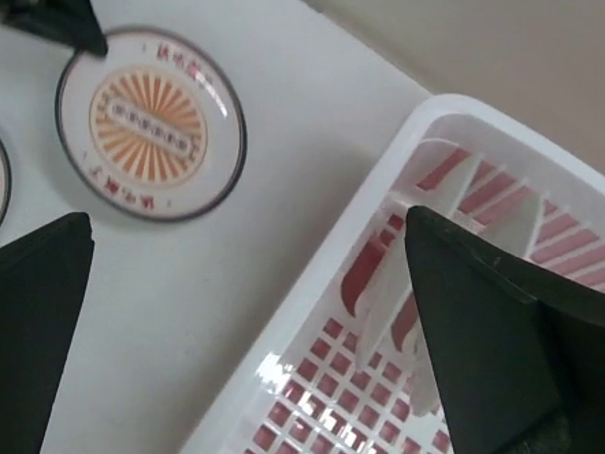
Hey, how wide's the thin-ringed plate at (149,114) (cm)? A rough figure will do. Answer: 16
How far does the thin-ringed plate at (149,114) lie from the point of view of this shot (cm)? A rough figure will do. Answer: 48
